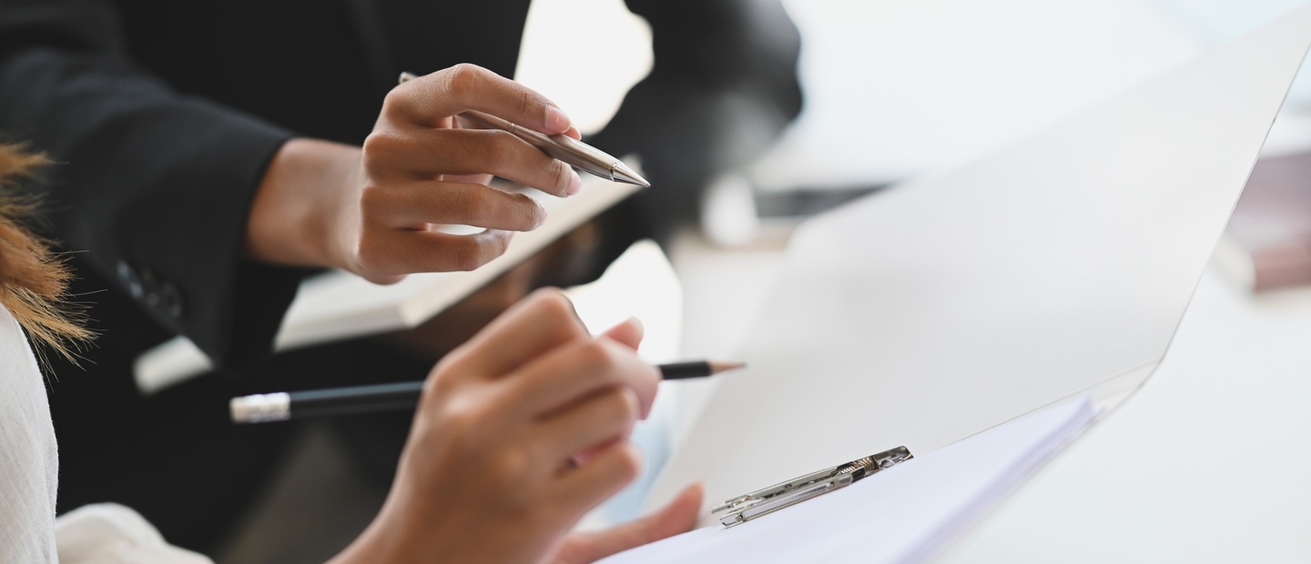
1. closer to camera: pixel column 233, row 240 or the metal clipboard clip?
metal clipboard clip
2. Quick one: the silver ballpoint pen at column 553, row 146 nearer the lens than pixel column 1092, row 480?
yes
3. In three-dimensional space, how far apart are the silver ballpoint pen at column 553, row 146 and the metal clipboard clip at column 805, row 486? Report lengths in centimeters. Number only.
14.7
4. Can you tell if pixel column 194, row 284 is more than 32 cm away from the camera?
yes
